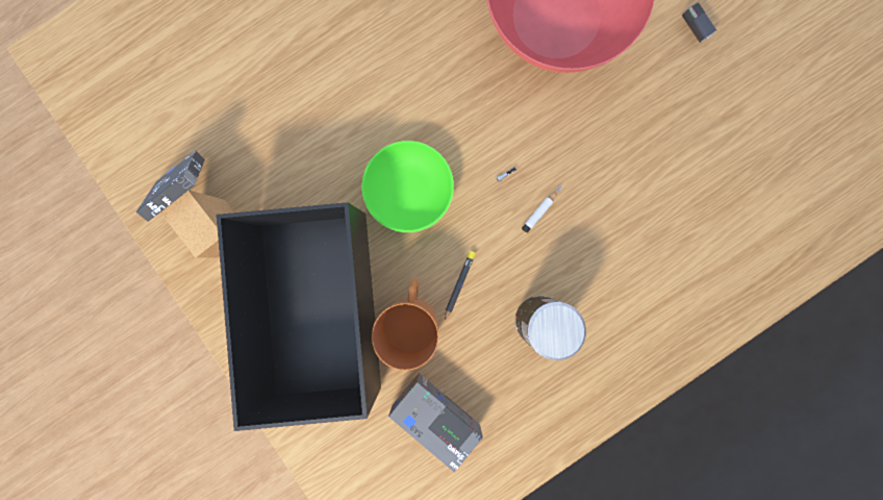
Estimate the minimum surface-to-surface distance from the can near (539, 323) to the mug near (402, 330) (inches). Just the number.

4.5

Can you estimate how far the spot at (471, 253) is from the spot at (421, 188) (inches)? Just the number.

4.9

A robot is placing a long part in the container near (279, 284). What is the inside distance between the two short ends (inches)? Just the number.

9.9

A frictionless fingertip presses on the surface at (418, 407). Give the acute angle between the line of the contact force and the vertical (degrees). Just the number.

0

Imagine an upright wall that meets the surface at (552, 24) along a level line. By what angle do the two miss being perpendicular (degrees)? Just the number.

0

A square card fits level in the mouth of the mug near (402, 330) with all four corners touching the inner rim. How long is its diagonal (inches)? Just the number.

3.2

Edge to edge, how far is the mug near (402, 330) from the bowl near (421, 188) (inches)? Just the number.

2.6

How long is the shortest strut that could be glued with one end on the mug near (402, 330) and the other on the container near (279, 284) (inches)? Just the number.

0.4

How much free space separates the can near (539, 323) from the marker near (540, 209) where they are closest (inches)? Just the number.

3.7

